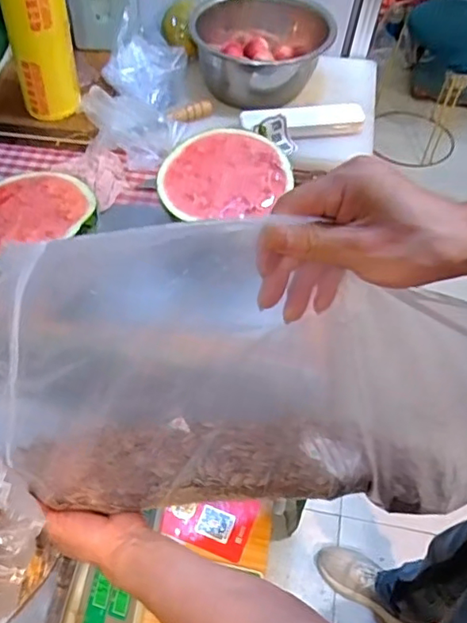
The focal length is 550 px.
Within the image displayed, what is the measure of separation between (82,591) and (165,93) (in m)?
0.839

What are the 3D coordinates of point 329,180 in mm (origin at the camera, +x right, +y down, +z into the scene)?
(52, -72, 352)

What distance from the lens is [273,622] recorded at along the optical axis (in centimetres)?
35.8

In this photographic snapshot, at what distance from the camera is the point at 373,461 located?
25.20 inches

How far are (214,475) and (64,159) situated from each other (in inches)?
26.37

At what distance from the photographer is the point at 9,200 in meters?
0.741

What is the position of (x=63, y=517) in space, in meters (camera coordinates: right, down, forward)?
(-0.160, 0.194, 0.475)

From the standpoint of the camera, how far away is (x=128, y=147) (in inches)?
36.38

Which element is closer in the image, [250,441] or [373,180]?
[373,180]

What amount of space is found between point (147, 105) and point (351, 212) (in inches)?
28.75

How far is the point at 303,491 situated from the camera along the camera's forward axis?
1.896 feet

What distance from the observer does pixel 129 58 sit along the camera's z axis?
3.332 feet

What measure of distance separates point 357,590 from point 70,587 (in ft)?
2.960

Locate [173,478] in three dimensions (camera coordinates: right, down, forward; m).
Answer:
(-0.060, 0.163, 0.510)

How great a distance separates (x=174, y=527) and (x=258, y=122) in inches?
25.89

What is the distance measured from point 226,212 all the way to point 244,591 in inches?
20.09

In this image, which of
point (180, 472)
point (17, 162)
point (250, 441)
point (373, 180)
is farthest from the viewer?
point (17, 162)

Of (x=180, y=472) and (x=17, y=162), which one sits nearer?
(x=180, y=472)

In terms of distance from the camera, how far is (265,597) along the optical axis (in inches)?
15.23

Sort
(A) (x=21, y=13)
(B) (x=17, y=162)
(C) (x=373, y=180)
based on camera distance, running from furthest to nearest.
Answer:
(B) (x=17, y=162) > (A) (x=21, y=13) > (C) (x=373, y=180)

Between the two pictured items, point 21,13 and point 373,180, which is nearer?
point 373,180

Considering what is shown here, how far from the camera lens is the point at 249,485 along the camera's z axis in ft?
1.782

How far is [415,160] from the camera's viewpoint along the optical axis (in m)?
2.446
